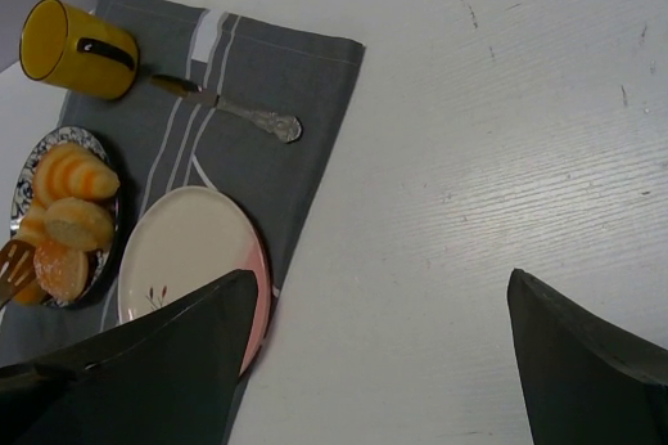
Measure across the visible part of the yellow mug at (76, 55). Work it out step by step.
True size: about 8.3 cm
Edge pixels: (63, 87), (94, 16)
Size in the image = sqrt((94 - 63)^2 + (87 - 16)^2) = 77 px
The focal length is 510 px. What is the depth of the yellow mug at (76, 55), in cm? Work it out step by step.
Distance = focal length * true size / size in the image = 510 * 8.3 / 77 = 55.0 cm
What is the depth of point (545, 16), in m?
0.37
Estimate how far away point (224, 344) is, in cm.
12.1
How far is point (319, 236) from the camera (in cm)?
44.8
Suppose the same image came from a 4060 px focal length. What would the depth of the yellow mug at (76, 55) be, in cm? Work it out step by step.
Distance = focal length * true size / size in the image = 4060 * 8.3 / 77 = 437.6 cm
